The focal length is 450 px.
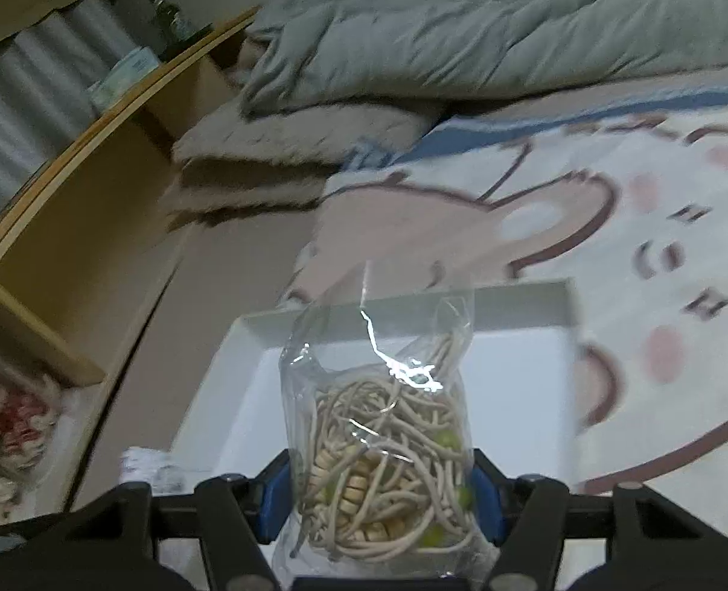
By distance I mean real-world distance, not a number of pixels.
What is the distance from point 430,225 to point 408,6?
16.89 inches

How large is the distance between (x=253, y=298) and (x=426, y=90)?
39.0cm

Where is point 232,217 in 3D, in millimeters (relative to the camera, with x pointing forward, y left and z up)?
(792, 239, 146)

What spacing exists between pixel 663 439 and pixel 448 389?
7.37 inches

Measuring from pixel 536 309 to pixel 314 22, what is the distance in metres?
0.545

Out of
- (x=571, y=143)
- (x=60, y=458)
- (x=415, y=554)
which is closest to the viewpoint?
(x=415, y=554)

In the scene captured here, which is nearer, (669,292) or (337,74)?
(669,292)

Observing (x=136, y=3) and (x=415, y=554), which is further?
(x=136, y=3)

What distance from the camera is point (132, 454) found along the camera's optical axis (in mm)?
245

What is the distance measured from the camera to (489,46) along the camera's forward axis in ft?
1.812

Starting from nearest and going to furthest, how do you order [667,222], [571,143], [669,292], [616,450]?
[616,450] < [669,292] < [667,222] < [571,143]

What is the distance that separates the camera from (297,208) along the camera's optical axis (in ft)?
2.303

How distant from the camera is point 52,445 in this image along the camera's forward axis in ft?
1.815

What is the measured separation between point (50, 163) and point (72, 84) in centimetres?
50.3

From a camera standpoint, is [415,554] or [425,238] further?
[425,238]

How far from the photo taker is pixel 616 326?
28.7 centimetres

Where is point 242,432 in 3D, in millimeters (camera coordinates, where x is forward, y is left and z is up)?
(396, 114, -125)

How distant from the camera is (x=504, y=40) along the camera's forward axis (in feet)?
1.805

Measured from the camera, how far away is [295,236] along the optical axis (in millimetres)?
644

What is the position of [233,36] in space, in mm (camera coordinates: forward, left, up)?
(1056, 359, 720)

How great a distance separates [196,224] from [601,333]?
2.432ft

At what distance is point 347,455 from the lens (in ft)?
0.375

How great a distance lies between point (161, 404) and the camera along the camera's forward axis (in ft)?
1.745
